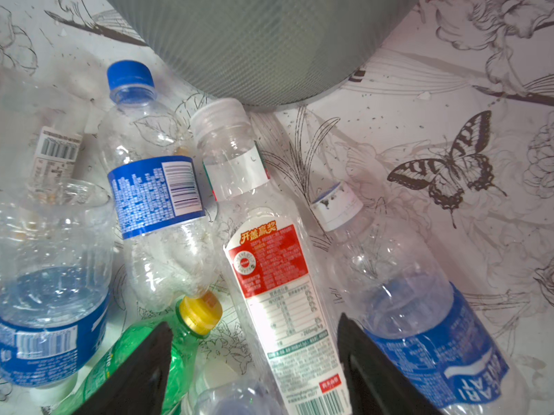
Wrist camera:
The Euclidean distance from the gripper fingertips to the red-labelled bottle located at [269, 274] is 4 centimetres.
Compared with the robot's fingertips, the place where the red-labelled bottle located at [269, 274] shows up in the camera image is higher.
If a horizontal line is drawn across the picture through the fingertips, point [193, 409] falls below it.
